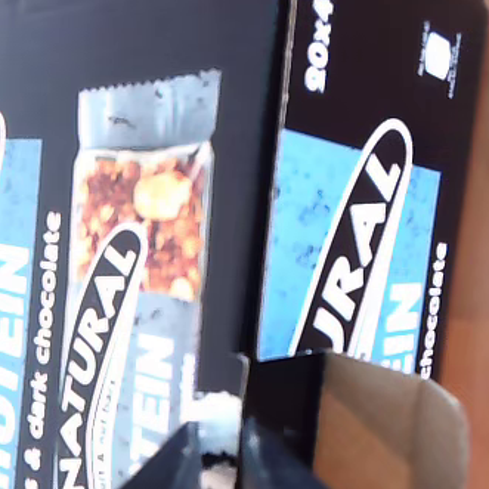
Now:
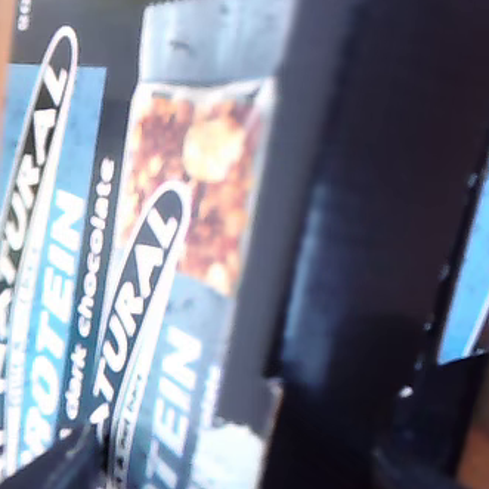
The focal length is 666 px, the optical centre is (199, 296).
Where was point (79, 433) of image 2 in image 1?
moved
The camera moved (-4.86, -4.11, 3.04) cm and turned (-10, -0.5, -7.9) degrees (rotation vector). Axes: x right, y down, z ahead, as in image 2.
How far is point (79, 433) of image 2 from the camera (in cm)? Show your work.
In image 1: it moved, so can't triangulate
Depth ≈ 12.4 cm
